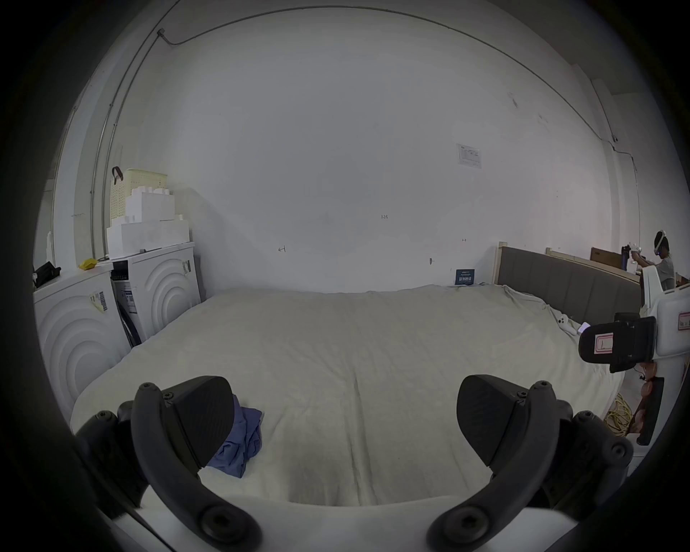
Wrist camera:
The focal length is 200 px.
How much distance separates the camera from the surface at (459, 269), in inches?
Looks like 53.3 in.

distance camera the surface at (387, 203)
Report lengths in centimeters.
Close to 122.1 cm.

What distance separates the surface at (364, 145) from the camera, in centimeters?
Somewhere near 112.3 cm.

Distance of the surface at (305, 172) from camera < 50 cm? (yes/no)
No

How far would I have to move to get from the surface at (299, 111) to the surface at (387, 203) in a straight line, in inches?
~34.2 in

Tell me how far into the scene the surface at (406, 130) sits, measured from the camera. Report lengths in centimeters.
Roughly 110.6 cm.

